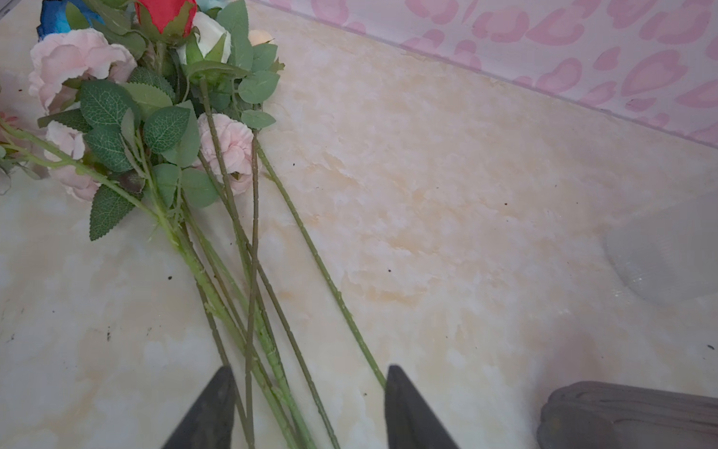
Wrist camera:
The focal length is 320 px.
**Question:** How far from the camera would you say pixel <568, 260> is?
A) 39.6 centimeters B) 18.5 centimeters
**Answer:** A

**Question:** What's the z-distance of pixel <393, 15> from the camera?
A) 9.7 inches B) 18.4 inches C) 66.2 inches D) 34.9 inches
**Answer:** B

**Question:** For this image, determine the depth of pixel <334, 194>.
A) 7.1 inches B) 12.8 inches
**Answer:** B

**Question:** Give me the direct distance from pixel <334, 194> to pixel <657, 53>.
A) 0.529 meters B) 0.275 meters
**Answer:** A

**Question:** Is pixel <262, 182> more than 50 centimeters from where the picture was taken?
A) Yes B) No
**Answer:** B

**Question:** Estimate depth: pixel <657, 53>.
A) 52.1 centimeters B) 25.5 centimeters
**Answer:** A

